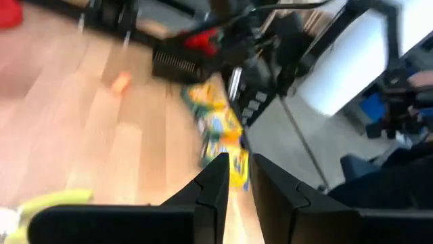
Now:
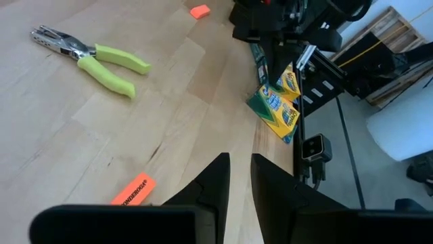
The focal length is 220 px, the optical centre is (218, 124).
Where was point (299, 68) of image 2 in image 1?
[232, 96]
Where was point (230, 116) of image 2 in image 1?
hidden
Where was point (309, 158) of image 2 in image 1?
hidden
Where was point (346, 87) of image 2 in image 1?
[277, 92]
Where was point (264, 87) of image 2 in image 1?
[210, 143]
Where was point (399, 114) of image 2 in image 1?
[321, 77]
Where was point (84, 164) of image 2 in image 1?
out of view
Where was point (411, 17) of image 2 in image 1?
out of view
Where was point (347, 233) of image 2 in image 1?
on the gripper
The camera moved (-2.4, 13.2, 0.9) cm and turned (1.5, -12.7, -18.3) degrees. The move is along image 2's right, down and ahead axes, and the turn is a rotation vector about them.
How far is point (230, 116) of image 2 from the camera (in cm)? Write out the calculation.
Match in image 1: hidden, so can't triangulate
Estimated depth ≈ 37.5 cm
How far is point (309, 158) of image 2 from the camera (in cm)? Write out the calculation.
Match in image 1: hidden, so can't triangulate
Estimated depth ≈ 38.9 cm
